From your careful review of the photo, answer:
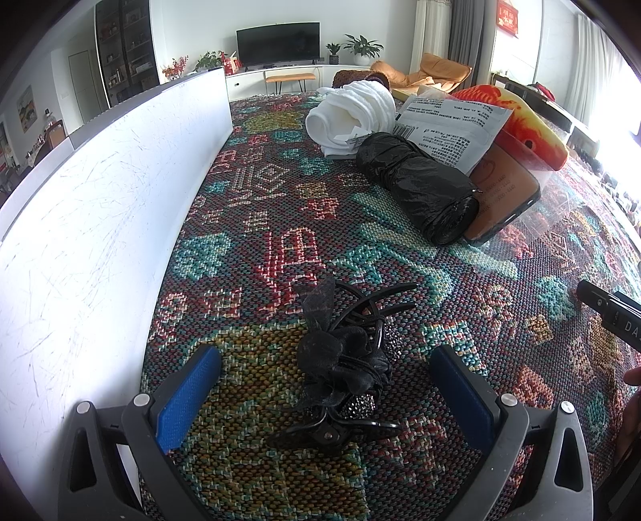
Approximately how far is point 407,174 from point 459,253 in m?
0.068

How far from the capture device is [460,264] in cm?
15.3

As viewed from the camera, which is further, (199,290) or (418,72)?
(418,72)

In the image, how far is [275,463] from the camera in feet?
0.275

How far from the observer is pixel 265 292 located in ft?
0.453

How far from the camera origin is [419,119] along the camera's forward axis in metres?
0.189

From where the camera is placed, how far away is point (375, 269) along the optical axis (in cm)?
14.7

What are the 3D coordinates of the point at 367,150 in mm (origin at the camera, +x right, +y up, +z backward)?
(36, 103, -183)

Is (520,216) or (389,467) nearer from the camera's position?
(389,467)

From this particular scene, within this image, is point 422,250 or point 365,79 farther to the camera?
point 365,79

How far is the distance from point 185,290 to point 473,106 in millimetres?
256

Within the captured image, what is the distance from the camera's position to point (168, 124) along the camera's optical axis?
0.424ft

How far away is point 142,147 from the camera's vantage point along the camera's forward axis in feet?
0.342

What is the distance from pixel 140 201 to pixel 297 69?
2.808m

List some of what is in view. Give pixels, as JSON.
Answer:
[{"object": "television", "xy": [278, 43]}]

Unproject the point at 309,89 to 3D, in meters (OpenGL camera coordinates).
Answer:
(-0.155, 2.008, -2.111)

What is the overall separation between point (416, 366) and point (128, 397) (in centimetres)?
14.9

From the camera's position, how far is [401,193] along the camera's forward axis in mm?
163
